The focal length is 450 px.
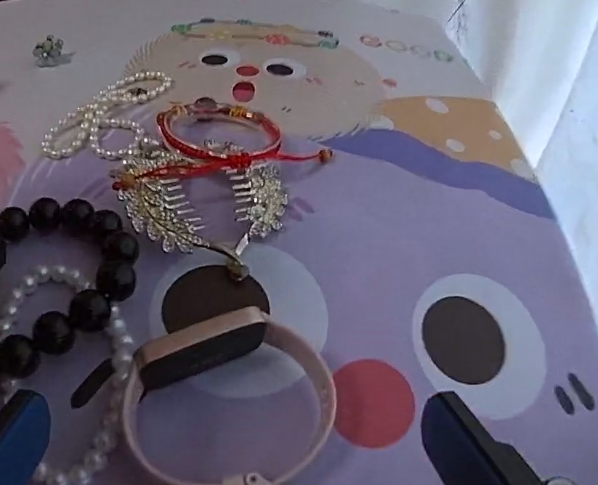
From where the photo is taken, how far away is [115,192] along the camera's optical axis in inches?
7.62

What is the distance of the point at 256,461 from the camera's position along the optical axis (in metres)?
0.13

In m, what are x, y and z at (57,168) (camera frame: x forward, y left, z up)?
(0.199, 0.121, 0.039)

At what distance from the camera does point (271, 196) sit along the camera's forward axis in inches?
7.73

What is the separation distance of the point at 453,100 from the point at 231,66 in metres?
0.16

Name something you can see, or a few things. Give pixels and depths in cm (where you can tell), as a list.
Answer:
- pearl bracelet (88, 418)
- pink watch (226, 404): 14.1 cm
- black bead bracelet (45, 288)

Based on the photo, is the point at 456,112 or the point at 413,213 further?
the point at 456,112

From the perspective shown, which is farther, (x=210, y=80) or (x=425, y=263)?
(x=210, y=80)

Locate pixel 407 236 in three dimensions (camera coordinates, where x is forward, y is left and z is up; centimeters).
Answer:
(20.2, -5.1, 0.3)

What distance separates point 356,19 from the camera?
1.215 feet

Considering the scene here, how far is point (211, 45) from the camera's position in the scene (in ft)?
0.98

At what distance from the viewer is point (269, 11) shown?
0.36 m

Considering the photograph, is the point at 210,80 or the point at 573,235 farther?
the point at 210,80

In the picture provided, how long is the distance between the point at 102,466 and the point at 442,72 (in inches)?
13.48

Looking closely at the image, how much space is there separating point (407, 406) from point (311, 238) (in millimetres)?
81

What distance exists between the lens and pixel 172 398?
13.8cm

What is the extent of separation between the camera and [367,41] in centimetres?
34.0
